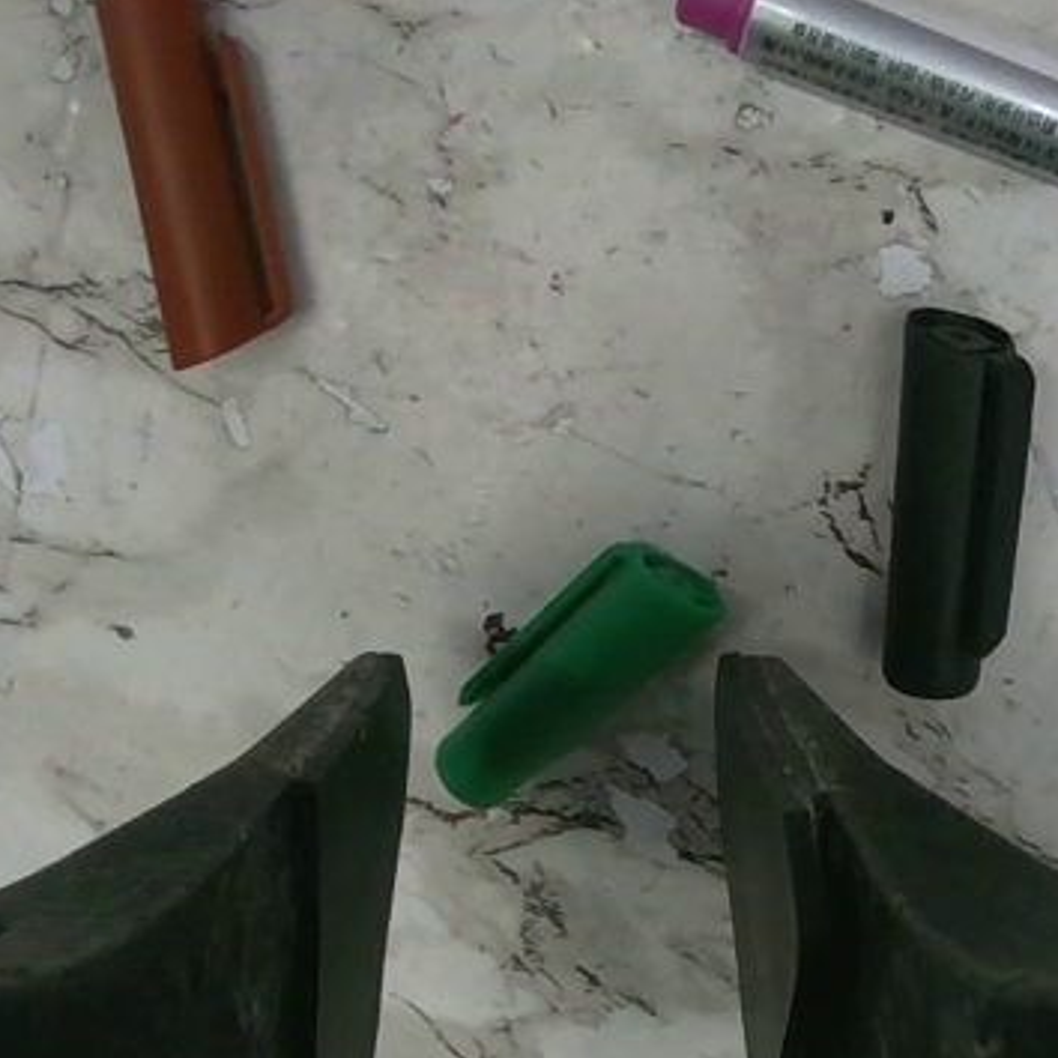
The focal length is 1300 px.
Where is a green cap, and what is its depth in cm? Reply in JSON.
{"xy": [638, 611], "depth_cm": 14.9}
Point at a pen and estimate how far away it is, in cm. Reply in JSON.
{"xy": [814, 19], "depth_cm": 12.2}
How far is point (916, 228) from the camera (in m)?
0.14
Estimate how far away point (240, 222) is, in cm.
14.6
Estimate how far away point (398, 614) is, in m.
0.17
